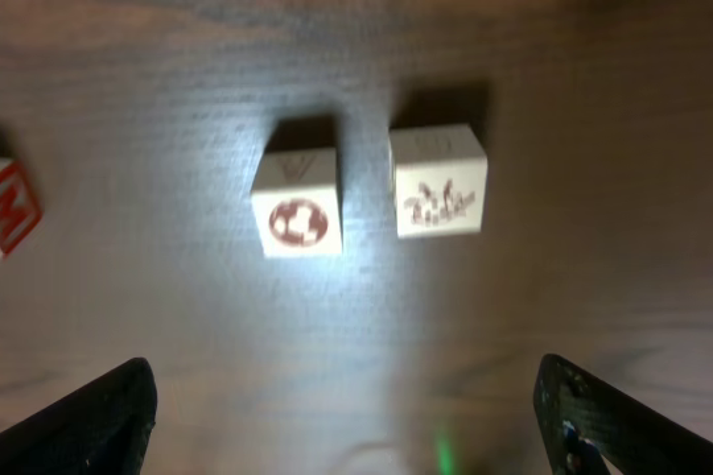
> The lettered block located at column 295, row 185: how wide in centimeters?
3.0 cm
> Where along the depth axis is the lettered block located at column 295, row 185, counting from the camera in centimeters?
15.0 cm
